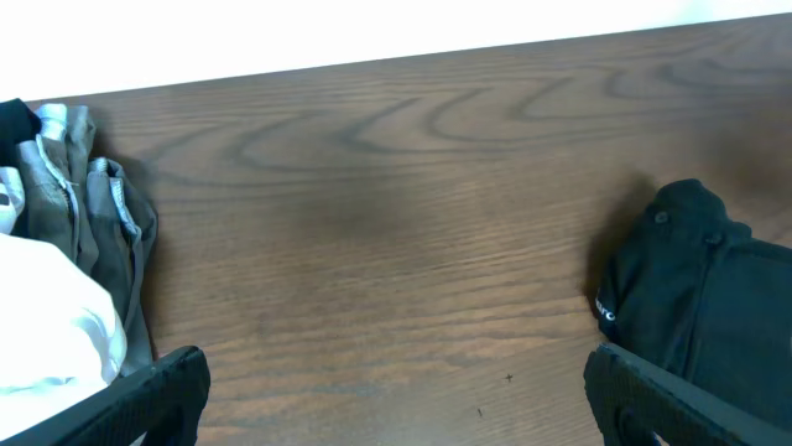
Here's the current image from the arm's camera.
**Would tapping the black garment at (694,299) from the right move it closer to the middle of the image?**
Yes

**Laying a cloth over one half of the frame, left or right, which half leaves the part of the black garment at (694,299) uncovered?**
Left

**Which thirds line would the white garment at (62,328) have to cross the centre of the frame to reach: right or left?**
Right

